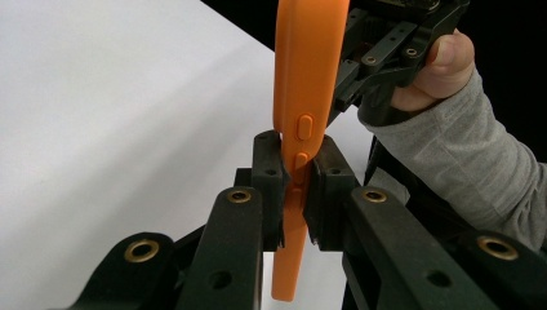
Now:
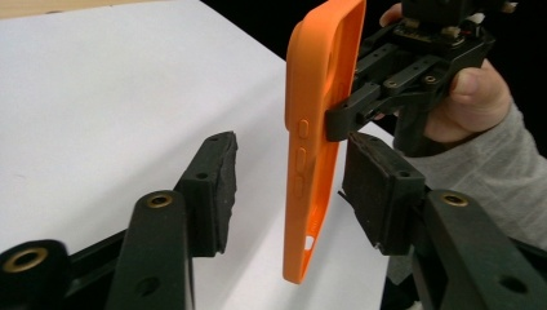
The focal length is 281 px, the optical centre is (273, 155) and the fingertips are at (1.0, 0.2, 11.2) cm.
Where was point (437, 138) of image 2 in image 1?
[404, 107]
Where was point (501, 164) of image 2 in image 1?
[462, 129]
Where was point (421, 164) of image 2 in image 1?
[386, 133]
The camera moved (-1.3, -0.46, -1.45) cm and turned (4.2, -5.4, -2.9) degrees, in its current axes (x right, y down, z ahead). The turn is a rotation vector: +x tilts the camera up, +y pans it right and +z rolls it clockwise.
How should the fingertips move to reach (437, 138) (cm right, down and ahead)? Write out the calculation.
In image 1: (404, 107)
Lens distortion: small
Corrected for the turn = (404, 107) rotated by (-4.2, 5.4, 2.9) degrees = (438, 134)
Shift in y = 134 − 138 = -4 px, too small to triangulate
Depth ≈ 26.4 cm
Right of the camera ≈ 15.6 cm
Down from the camera ≈ -1.6 cm
From the fingertips = (right, down, depth) − fingertips = (15.6, -1.6, 26.4) − (1.0, 0.2, 11.2) = (14.6, -1.8, 15.2) cm
Between the fingers? no
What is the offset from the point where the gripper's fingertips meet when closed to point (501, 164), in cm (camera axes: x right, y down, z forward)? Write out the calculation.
In image 1: (462, 129)
Lens distortion: small
Corrected for the turn = (462, 129) rotated by (-4.2, 5.4, 2.9) degrees = (503, 159)
Shift in y = 159 − 164 = -5 px, too small to triangulate
Depth ≈ 25.7 cm
Right of the camera ≈ 21.1 cm
Down from the camera ≈ 0.9 cm
From the fingertips = (right, down, depth) − fingertips = (21.1, 0.9, 25.7) − (1.0, 0.2, 11.2) = (20.1, 0.7, 14.5) cm
Between the fingers? no
